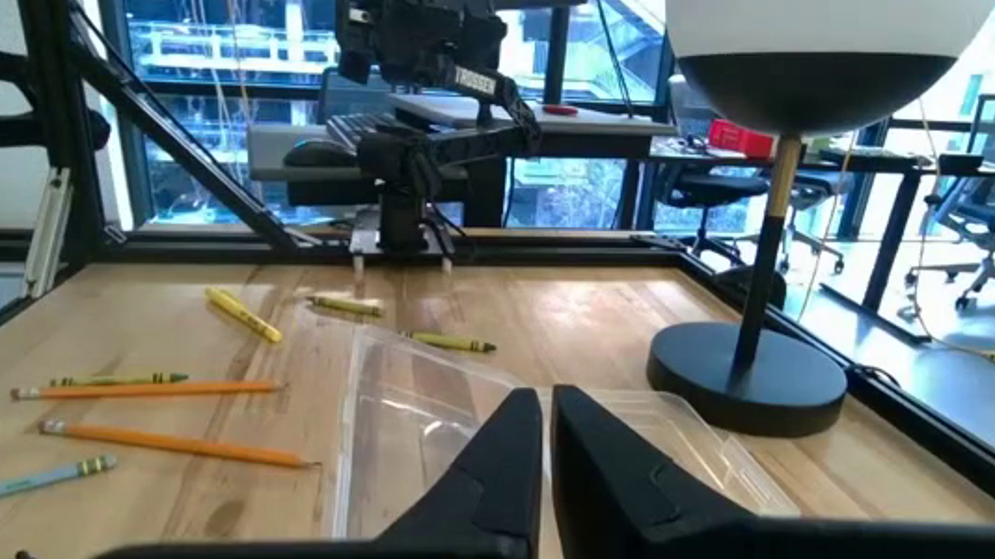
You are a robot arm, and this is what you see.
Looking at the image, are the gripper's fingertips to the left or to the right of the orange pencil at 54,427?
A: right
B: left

A

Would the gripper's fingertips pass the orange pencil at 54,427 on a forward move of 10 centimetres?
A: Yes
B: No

B

